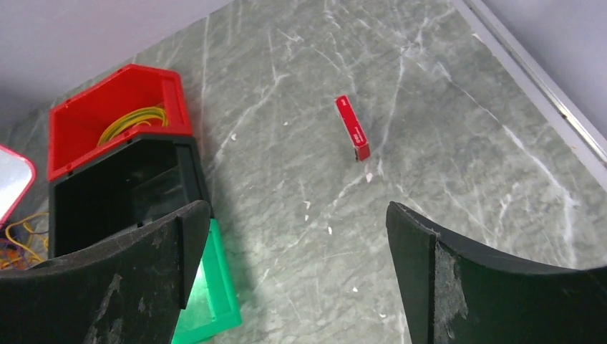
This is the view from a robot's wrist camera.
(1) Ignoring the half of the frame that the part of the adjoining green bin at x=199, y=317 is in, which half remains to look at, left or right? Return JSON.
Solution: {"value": "right"}
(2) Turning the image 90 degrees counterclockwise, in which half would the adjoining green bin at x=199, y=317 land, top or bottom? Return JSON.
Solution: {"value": "bottom"}
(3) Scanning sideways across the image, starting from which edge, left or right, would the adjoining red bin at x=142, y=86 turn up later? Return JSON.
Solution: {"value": "right"}
